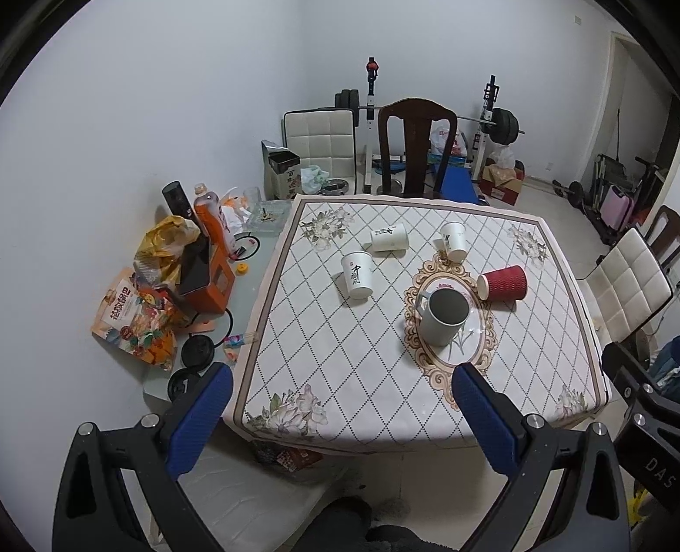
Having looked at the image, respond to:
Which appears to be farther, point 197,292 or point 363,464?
point 363,464

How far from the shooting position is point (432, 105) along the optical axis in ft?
3.570

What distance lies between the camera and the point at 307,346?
1.753ft

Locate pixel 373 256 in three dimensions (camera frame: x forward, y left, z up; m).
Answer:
(0.683, -0.087, 0.050)

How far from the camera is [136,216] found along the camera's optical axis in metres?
0.479

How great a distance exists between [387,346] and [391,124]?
2.299m

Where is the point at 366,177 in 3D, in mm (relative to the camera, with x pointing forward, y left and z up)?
(2246, -234, 876)

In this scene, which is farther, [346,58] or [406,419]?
[346,58]

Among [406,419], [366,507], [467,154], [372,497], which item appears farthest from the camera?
[467,154]

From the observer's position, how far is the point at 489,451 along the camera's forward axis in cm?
6.8

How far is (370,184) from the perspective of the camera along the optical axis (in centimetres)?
219.7

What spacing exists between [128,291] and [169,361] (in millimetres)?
180

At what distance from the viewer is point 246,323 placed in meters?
0.582

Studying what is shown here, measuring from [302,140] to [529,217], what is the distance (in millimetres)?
1242

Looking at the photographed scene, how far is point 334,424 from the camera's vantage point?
428 millimetres

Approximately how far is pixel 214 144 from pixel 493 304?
96.8 cm

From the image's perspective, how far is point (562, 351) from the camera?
464 mm
